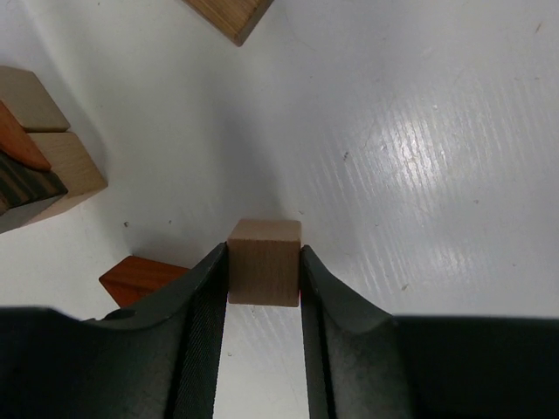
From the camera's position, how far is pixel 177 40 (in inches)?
5.85

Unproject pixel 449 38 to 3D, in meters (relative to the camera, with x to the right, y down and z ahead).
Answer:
(0.072, -0.072, 0.142)

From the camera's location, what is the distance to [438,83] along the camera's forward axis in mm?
146

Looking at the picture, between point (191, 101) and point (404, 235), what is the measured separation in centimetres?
11.7

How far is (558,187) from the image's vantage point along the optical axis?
15.3 cm

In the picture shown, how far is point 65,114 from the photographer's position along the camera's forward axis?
160 millimetres

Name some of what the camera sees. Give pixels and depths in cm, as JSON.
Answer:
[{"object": "cube", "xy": [264, 262], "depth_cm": 13.8}, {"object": "white table", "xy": [419, 157], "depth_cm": 15.4}, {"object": "smooth reddish wooden block", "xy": [140, 278], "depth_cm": 15.7}]

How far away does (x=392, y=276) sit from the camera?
16.8 cm

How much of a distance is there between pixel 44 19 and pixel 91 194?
0.079 meters

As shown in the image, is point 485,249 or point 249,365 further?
point 249,365

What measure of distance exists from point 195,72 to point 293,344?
0.468 ft

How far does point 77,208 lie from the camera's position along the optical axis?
0.170 meters

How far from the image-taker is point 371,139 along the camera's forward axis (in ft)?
0.503

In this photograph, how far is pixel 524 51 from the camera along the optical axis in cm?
14.1

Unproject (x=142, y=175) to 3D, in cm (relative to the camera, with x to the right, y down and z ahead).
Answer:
(-6.5, -1.8, 16.4)

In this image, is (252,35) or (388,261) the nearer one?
(252,35)

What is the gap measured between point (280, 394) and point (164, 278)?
9.3 cm
